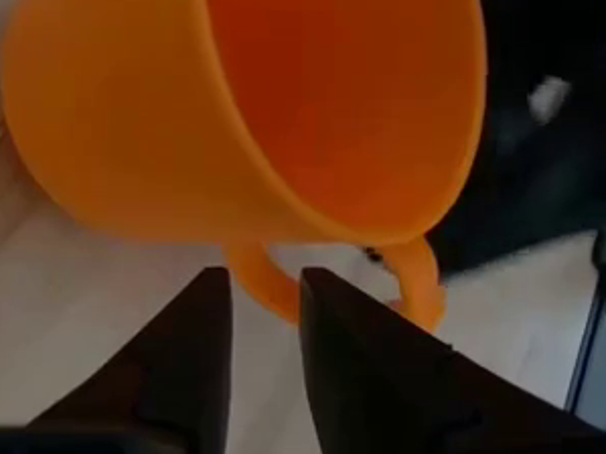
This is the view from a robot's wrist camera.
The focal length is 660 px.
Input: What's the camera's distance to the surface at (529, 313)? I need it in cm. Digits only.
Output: 37.8
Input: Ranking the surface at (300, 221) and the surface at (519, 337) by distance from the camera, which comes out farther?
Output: surface at (519, 337)
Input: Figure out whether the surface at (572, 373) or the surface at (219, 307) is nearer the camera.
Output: surface at (219, 307)
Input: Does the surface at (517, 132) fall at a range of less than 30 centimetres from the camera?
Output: yep
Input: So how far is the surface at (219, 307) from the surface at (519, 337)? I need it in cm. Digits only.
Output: 31.1
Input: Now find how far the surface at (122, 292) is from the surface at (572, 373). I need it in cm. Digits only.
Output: 31.8
